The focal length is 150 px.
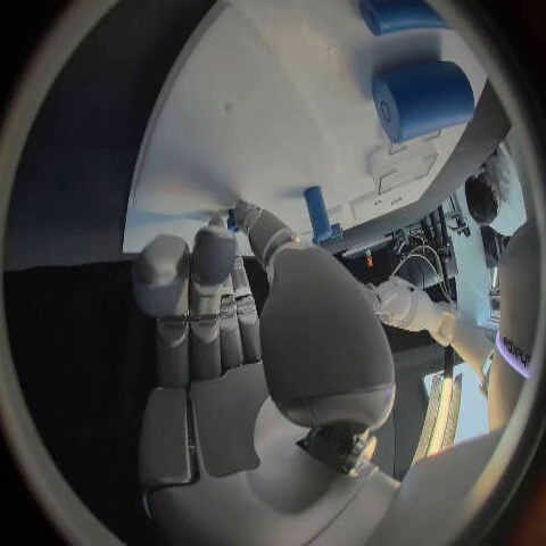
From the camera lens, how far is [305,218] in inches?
8.76

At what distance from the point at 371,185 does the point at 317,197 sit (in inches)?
3.96

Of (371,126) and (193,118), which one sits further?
(371,126)

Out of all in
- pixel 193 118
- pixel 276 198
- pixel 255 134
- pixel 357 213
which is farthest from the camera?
pixel 357 213

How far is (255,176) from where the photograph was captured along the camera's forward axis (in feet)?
0.36

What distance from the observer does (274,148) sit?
0.09m

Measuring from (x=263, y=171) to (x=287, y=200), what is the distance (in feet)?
0.19

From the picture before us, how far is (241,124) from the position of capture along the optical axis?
64mm

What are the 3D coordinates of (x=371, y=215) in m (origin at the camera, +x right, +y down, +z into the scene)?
(0.215, -0.098, 0.273)

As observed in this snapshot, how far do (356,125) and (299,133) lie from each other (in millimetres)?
44

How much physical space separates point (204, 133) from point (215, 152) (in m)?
0.01

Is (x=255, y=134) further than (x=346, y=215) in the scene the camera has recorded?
No

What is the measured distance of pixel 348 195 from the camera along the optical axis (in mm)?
176

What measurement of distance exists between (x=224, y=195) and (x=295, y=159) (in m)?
0.06

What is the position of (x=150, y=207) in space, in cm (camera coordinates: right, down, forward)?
(-9.0, -4.0, 9.2)

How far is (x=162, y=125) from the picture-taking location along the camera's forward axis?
0.05 meters

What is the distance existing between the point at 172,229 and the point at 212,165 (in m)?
0.08

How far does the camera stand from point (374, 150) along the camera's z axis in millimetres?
101

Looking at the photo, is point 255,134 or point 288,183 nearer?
point 255,134

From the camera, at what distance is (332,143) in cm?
9.3

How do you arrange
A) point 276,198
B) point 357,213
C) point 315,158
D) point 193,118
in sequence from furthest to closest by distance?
1. point 357,213
2. point 276,198
3. point 315,158
4. point 193,118

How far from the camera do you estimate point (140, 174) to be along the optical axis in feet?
0.21

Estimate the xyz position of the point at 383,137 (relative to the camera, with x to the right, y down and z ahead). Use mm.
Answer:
(95, -91, 87)
